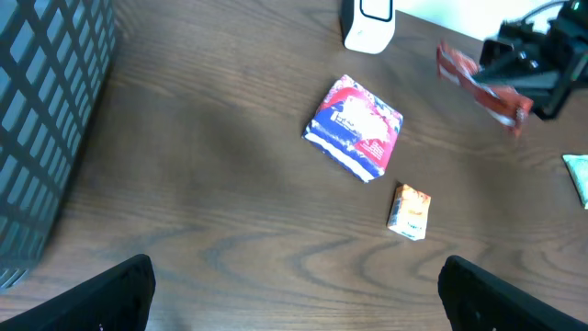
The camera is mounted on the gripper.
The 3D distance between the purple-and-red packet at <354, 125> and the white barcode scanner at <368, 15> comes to 21.5 cm.
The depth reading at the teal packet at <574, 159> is 73.4 cm.
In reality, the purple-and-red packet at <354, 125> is 13.5 cm wide.
